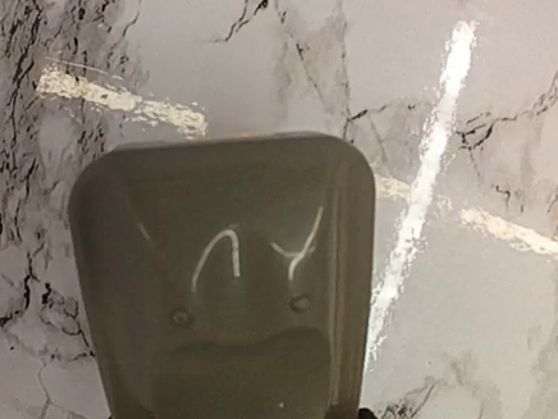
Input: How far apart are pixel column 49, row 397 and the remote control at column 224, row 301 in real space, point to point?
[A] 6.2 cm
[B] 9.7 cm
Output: B
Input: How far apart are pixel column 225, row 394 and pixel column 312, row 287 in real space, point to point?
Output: 2.2 cm
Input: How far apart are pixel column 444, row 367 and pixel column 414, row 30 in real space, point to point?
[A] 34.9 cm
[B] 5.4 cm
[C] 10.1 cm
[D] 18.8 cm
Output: C
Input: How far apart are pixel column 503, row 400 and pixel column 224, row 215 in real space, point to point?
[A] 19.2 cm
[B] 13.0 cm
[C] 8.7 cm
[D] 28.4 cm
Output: B
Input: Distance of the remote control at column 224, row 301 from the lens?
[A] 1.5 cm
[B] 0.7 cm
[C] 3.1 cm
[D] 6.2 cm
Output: D
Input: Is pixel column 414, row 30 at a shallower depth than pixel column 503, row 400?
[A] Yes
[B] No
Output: A
